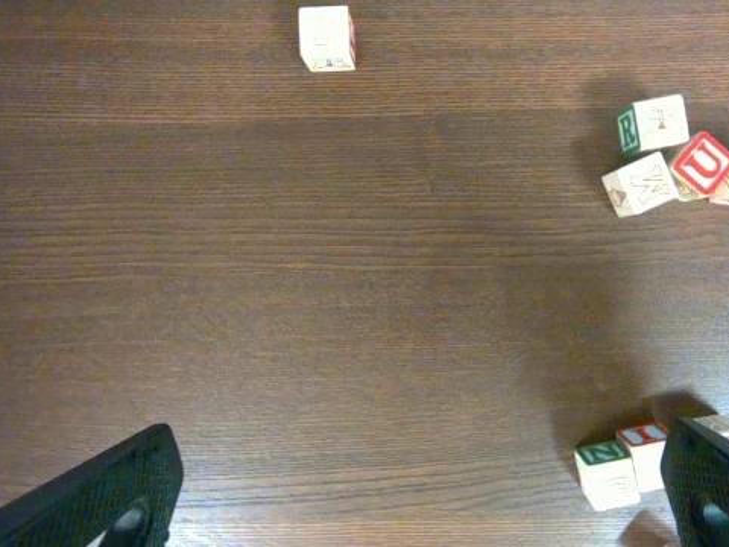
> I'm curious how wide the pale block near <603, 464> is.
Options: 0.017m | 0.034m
0.034m
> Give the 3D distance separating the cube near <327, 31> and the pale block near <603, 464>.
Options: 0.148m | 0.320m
0.320m
